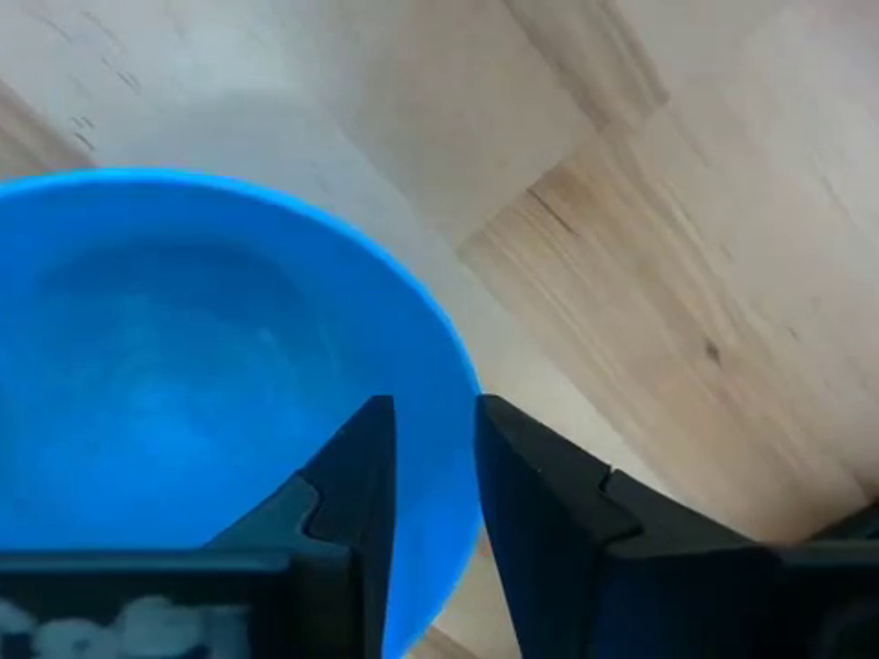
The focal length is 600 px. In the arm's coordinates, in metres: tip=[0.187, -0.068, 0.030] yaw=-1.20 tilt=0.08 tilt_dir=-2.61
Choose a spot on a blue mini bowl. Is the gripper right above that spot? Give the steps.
Blue mini bowl: at (103, 341)
Where the gripper would land: (443, 391)
Offset right in the picture ~ -0.075 m
Offset up in the picture ~ 0.004 m
Picture right, in the arm's axes = (cos(yaw), sin(yaw)) = (cos(-1.20), sin(-1.20)) = (0.362, -0.932)
Picture up, in the arm's axes = (-sin(yaw), cos(yaw)) = (0.932, 0.362)
Move = offset right * picture right + offset up * picture up = -0.075 * (0.362, -0.932) + 0.004 * (0.932, 0.362) = (-0.023, 0.071) m
New position = tip + move = (0.187, -0.068) + (-0.023, 0.071) = (0.164, 0.003) m
Length of the move = sqrt((-0.023)**2 + 0.071**2) = 0.075 m
Lined up (within 0.02 m)? 0.075 >= 0.02, so no
